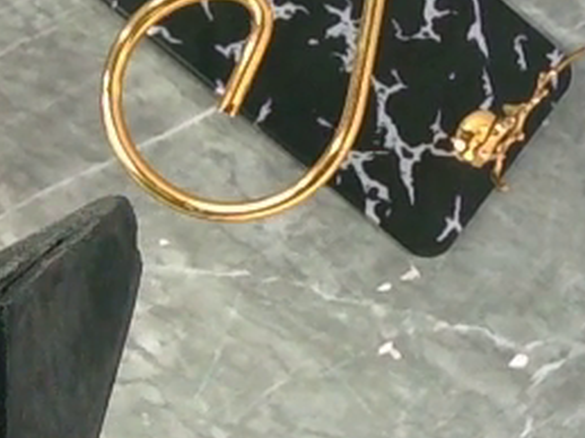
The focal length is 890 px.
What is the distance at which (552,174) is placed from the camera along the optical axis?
0.491 m

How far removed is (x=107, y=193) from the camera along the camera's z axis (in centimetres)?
46.9

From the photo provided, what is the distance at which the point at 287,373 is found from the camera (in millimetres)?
477

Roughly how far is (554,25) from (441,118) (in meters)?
0.096

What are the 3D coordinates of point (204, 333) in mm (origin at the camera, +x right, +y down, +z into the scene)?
(-43, 57, 473)

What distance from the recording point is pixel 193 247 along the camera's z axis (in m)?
0.472

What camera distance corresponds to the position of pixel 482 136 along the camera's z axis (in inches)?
18.32

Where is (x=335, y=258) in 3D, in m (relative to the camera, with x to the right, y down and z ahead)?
(0.024, 0.020, 0.479)

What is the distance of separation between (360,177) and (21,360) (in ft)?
1.176

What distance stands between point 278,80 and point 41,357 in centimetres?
35.2

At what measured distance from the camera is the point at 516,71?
1.541 feet

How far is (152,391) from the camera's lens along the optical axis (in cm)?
47.0

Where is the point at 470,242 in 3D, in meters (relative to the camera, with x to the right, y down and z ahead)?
(0.098, 0.013, 0.486)

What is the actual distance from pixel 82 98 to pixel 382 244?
6.85 inches

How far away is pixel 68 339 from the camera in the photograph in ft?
0.416

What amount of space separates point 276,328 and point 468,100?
157 millimetres

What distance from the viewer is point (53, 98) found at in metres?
0.466
